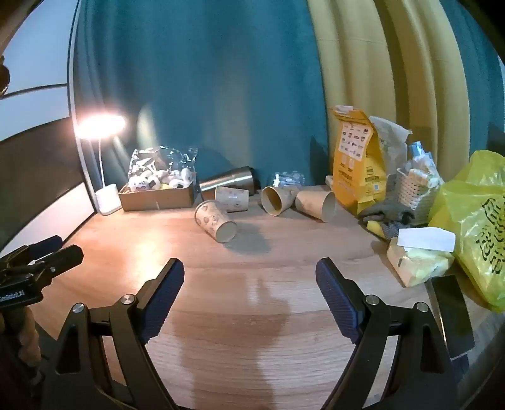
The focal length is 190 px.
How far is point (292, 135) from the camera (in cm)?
56.3
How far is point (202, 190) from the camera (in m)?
0.531
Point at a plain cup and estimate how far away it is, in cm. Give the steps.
Location: (211, 215)
Opposite edges: (199, 204), (232, 237)
Size in pixels = sqrt((232 - 199)**2 + (237 - 204)**2) = 47 px
Real size ~ 10.3 cm
Depth = focal length * real size / size in pixels = 190 * 10.3 / 47 = 41.6 cm
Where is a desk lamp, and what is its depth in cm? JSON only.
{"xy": [104, 125], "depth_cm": 42.7}
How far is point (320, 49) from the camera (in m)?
0.413
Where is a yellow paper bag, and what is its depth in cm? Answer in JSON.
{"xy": [360, 177], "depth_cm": 38.8}
